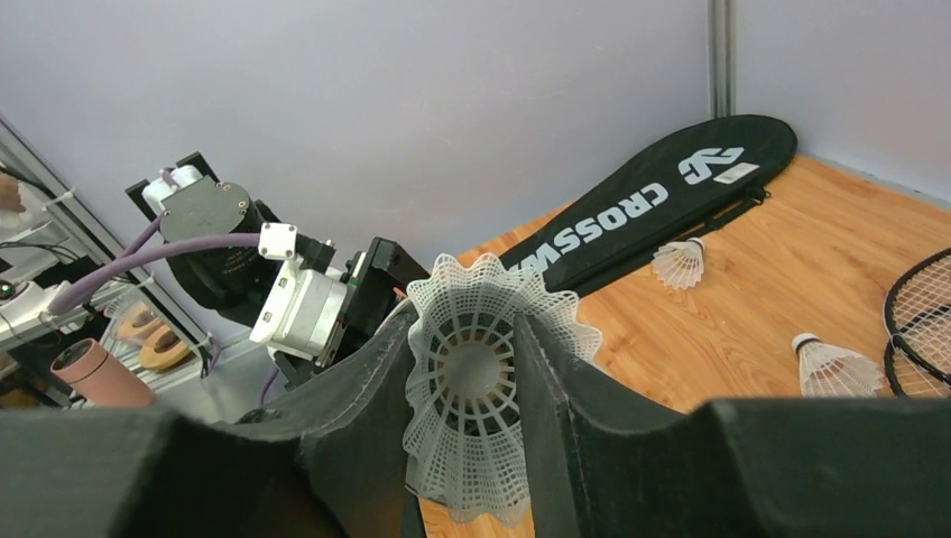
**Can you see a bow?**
no

**From the wrist camera view, how far is the shuttlecock at (477, 381) from the fingertips? A rough figure will do. Reply in plain English.**
From the end effector fingertips to the shuttlecock at (477, 381) it is 0.02 metres.

